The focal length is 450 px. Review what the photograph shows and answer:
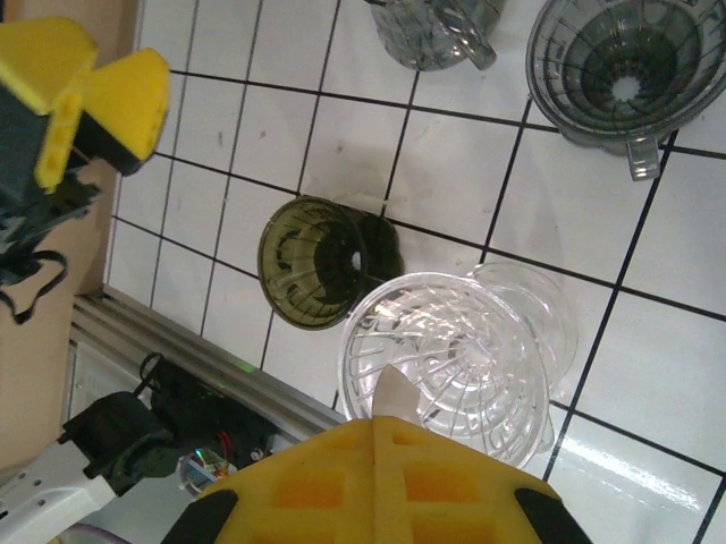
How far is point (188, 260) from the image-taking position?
54.4 centimetres

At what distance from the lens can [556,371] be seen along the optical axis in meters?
0.346

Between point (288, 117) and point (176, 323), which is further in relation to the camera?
point (176, 323)

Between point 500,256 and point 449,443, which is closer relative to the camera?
point 449,443

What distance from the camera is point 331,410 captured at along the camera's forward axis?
1.486 feet

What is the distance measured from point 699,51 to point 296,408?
1.420ft

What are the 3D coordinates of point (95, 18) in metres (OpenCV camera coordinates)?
(-0.350, -0.339, 0.583)

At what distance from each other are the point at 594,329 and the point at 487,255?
9.7 centimetres

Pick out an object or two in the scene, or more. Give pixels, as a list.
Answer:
- clear dripper (454, 357)

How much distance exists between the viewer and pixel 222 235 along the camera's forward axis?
51.3 cm

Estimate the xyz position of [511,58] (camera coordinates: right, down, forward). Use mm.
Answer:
(116, -170, 346)

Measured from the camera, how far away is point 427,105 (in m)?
0.383

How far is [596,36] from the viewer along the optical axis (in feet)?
0.921

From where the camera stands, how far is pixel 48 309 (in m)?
0.652

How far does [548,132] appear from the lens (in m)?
0.337

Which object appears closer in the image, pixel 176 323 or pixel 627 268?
pixel 627 268

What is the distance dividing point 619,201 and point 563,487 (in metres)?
0.223

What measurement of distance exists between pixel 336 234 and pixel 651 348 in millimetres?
260
